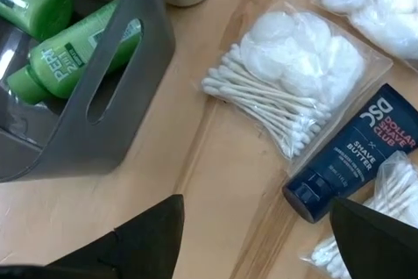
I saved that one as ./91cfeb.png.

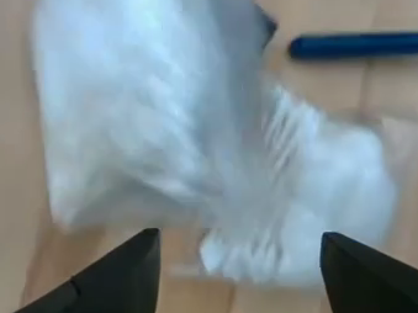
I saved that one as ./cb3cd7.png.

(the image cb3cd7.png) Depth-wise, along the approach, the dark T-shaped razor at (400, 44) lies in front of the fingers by 10 centimeters.
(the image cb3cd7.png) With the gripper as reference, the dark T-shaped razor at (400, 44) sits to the right.
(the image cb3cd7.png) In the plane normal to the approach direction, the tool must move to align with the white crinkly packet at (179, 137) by 2 centimeters left and 2 centimeters up.
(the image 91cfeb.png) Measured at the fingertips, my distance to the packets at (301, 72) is 10 centimeters.
